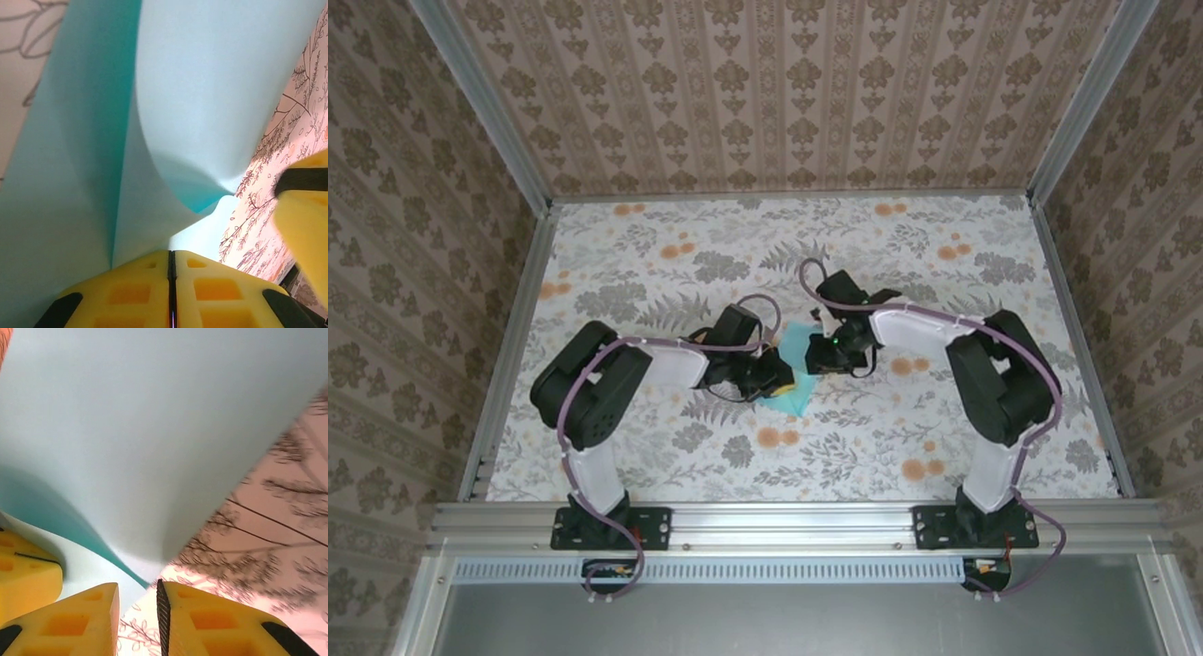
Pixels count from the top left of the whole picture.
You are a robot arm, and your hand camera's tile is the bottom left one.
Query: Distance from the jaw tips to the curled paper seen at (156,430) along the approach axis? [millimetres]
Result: about 22 millimetres
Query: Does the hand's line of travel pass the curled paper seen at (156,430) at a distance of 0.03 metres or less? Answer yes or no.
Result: no
